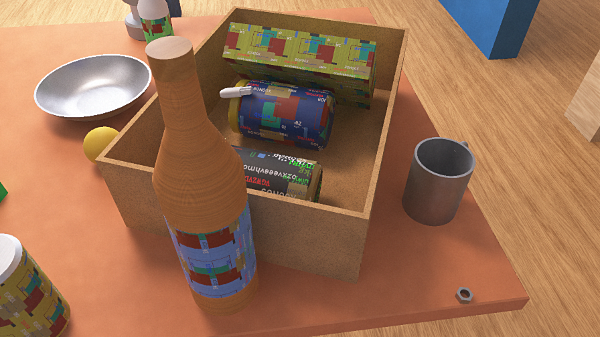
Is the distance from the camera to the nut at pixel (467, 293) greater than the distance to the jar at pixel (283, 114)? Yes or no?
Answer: No.
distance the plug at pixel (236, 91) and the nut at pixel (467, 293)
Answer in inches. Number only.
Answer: 15.3
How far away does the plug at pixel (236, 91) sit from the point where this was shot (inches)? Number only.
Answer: 23.4
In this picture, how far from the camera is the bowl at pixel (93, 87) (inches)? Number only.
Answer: 30.0
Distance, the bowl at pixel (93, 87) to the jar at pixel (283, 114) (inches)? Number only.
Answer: 15.5
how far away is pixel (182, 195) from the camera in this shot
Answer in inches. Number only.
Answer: 12.9
